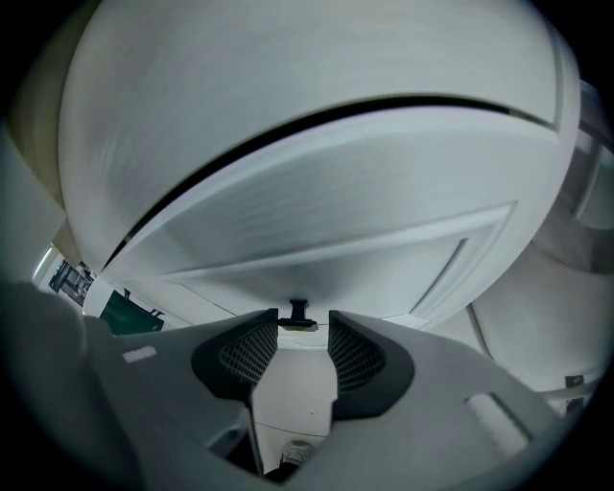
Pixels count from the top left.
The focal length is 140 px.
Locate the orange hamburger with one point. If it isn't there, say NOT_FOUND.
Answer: NOT_FOUND
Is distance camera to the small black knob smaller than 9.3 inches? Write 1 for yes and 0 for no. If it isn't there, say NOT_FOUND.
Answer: 1
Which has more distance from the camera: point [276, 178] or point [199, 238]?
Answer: point [199, 238]
